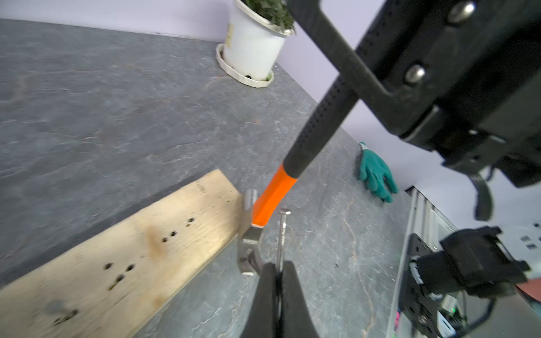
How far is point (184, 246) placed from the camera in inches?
7.40

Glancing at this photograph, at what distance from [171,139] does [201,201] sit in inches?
5.31

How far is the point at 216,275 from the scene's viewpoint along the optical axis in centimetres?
22.2

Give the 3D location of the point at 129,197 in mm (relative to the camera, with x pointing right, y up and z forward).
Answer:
(-172, -34, 227)

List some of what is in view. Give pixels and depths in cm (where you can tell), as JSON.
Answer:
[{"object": "counter", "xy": [117, 102], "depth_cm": 29.4}, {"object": "wooden board", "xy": [140, 257], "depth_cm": 16.8}, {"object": "nail", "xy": [282, 237]}]

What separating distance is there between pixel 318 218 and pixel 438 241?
384 mm

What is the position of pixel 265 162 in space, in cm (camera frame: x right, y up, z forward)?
(-1.3, 0.7, 36.6)

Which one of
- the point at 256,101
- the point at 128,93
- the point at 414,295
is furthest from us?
the point at 256,101

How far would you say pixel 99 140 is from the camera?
0.248m

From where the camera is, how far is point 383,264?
0.355 metres

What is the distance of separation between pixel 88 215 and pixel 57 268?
70mm

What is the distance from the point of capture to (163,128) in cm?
30.5

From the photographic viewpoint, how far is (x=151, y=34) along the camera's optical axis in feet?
1.434

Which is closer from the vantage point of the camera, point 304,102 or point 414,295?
point 414,295

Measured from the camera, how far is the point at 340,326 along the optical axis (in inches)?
9.99

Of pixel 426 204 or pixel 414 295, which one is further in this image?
pixel 426 204

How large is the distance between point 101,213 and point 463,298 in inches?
25.68

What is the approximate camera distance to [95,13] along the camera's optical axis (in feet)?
1.313
